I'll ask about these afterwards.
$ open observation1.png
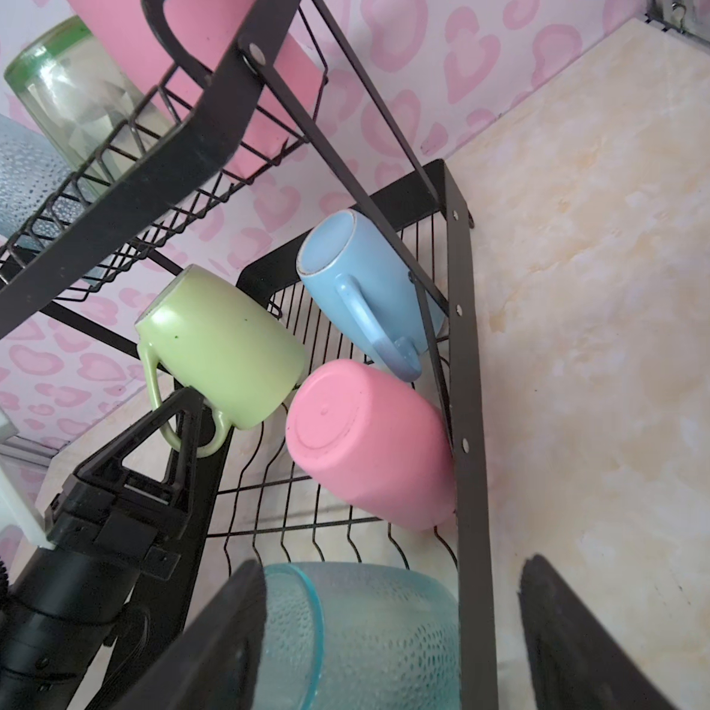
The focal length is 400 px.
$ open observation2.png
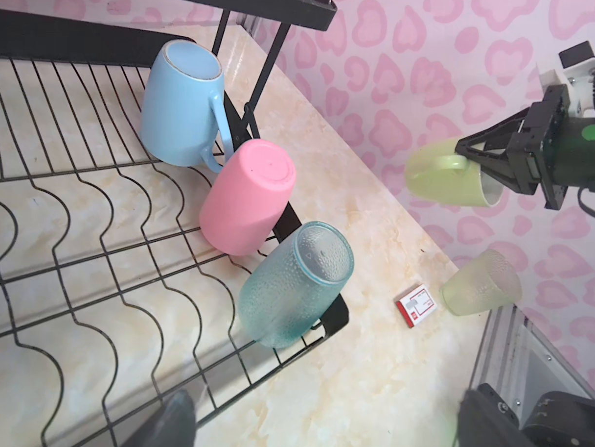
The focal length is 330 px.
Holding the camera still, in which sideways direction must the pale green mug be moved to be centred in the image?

left

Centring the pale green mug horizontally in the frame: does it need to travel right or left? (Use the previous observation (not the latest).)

right

